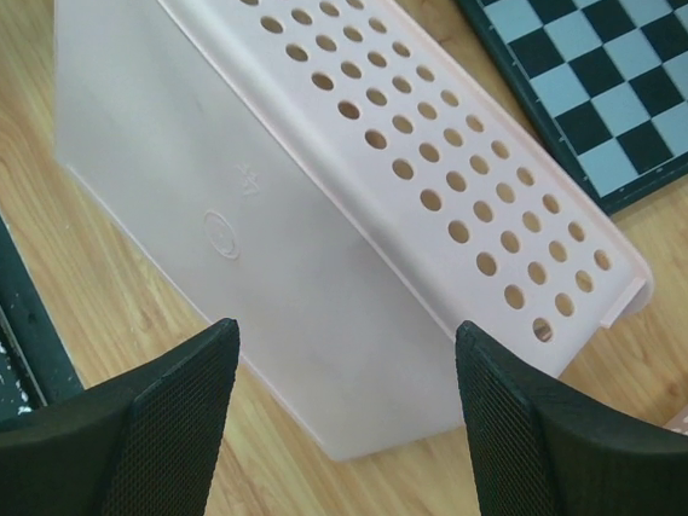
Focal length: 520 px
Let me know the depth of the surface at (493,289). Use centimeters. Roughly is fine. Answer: ~19 cm
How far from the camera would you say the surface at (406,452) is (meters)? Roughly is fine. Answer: ~0.36 m
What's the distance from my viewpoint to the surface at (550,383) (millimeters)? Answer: ~96 mm
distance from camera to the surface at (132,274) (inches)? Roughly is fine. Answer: ~15 in
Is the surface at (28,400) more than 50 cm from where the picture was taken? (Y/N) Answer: N
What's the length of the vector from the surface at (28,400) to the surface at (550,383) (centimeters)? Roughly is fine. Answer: ~38 cm
